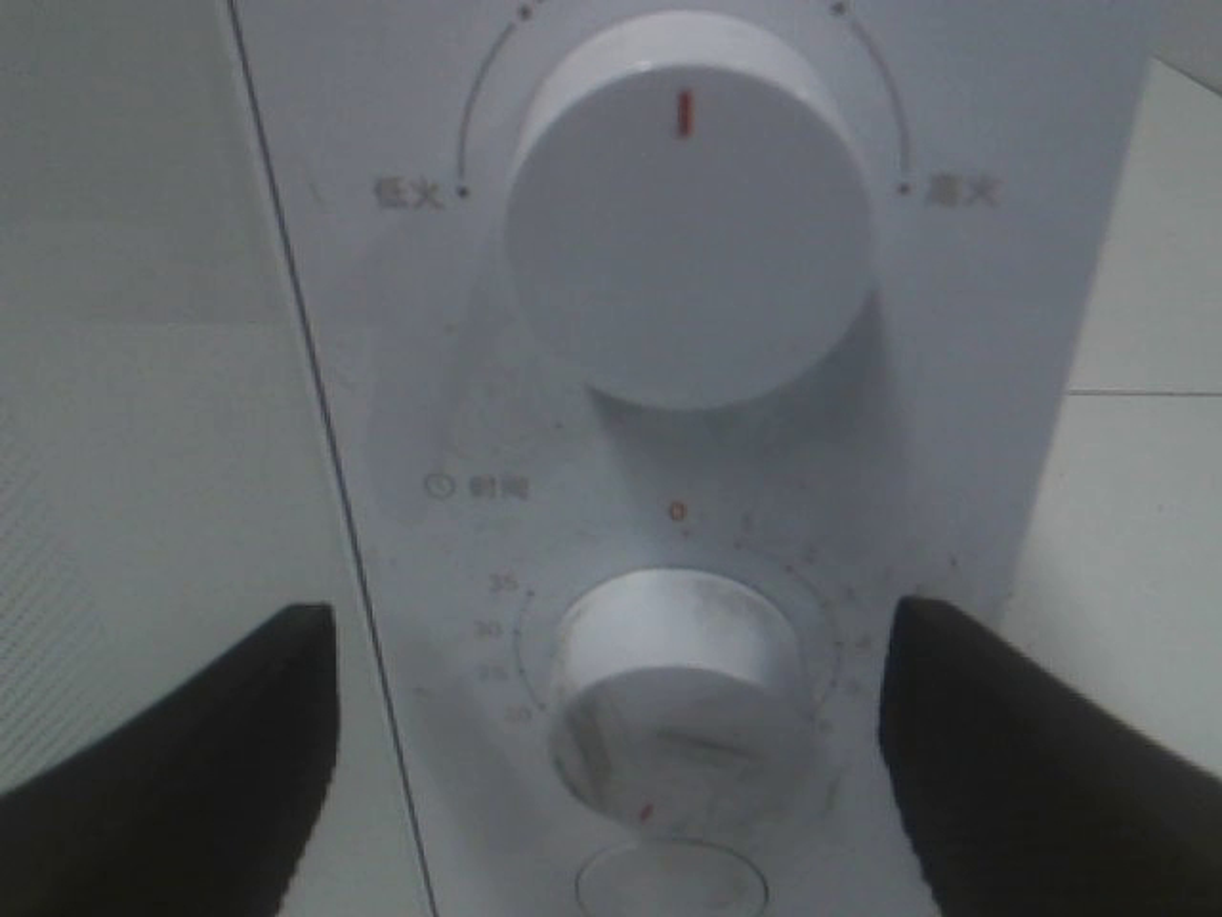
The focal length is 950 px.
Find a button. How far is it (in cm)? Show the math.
Pixel: (673, 889)
Edge pixels: (577, 878), (762, 878)
Size in pixels = 762 − 577 = 185 px
Physical size ≈ 3.4 cm
Distance from the camera = focal length × physical size / size in pixels = 950 × 3.4 / 185 = 17.5 cm
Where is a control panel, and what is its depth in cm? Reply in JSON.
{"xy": [384, 383], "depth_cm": 12.3}
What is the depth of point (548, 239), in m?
0.093
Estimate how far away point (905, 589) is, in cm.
13.7
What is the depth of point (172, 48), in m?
0.102
